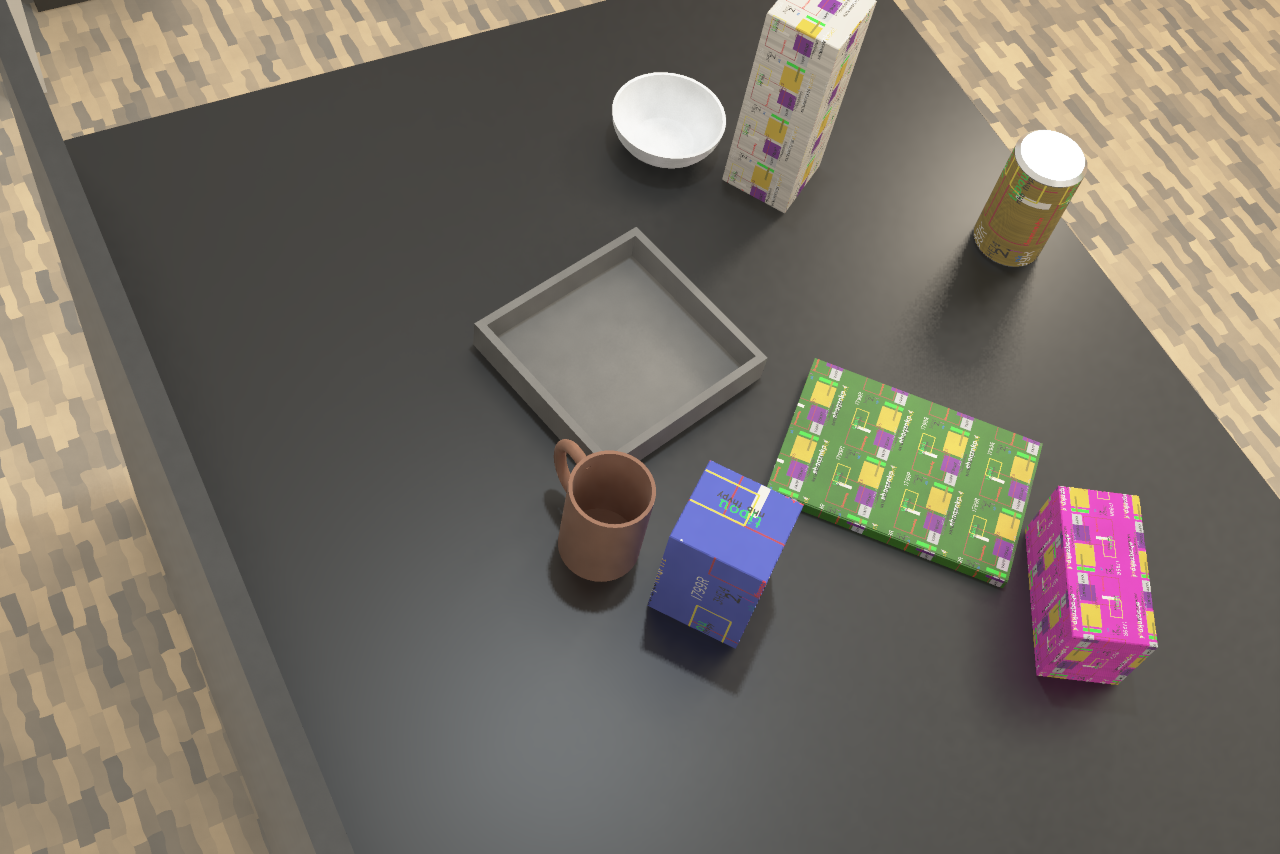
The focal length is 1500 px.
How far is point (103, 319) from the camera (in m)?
1.05
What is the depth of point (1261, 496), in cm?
130.3
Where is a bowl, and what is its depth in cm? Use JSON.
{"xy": [668, 119], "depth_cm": 143.7}
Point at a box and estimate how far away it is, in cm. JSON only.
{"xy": [722, 553], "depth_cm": 106.9}
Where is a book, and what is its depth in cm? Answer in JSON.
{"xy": [907, 472], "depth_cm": 125.3}
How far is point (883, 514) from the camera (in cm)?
122.9
